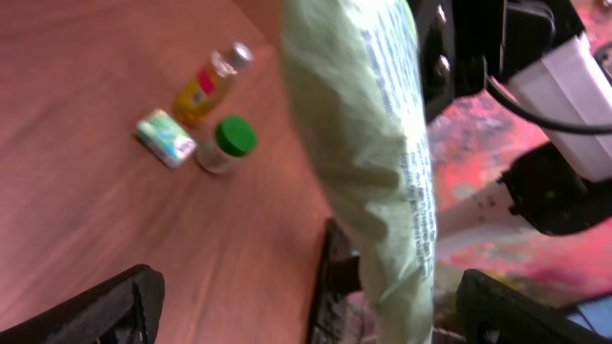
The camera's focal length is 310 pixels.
[request] Suppose the green packet @ (x=163, y=135) and the blue-green plastic-wrapped packet @ (x=351, y=75) trade spots. Would the green packet @ (x=163, y=135) then be the one farther left in the image?
[reply] no
[request] If I want a cropped picture showing the green packet @ (x=163, y=135) without the blue-green plastic-wrapped packet @ (x=351, y=75), should I cut from the right or left side?
[reply] right
